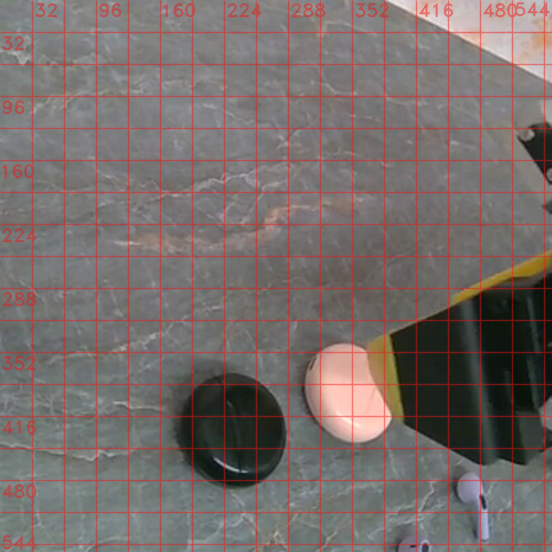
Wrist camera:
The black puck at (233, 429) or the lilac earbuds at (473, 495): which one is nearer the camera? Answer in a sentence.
The nearer one is the black puck.
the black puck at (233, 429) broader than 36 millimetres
Yes
